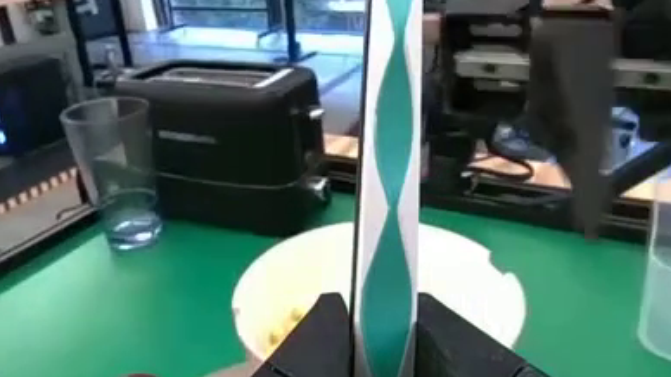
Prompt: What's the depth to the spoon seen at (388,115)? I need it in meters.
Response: About 0.098 metres from the camera.

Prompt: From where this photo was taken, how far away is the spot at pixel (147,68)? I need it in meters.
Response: That's 0.685 metres.

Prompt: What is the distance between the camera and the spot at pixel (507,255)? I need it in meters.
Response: Roughly 0.570 metres.

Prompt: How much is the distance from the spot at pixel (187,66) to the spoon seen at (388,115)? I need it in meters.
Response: Looks like 0.638 metres.

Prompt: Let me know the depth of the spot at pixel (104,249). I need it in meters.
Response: Around 0.607 metres.

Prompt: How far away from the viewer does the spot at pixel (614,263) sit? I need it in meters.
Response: That's 0.548 metres.

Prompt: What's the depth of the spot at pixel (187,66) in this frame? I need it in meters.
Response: I'd say 0.691 metres.

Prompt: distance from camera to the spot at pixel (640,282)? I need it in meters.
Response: Close to 0.517 metres.

